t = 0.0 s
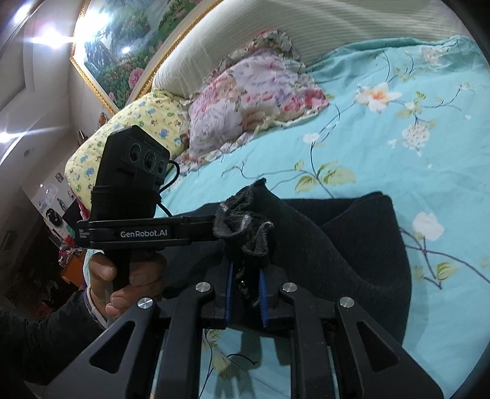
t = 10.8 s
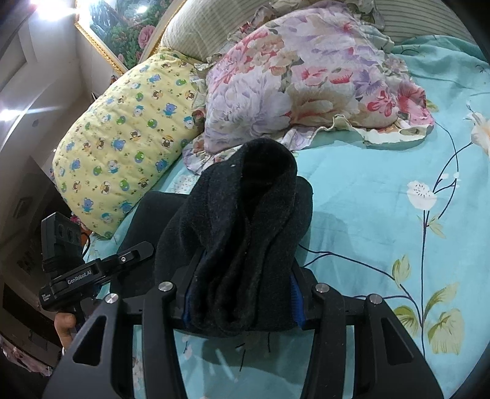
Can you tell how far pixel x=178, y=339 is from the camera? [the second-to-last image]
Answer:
It's 48 mm away.
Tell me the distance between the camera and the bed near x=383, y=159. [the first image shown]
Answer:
179 mm.
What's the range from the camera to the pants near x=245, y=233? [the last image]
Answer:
The camera is 93 mm from the pants near x=245, y=233.
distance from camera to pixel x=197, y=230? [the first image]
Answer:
Maybe 120 mm.
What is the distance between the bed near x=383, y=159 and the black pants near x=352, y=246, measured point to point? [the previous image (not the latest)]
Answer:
It's about 131 mm.
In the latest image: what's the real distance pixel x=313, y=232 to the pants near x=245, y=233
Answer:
Close to 103 mm.
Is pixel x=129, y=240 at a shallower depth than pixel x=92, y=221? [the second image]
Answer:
Yes.
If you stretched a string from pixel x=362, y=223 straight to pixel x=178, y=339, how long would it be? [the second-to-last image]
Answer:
approx 151 mm
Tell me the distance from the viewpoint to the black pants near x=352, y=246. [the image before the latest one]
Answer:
Maybe 127 mm.
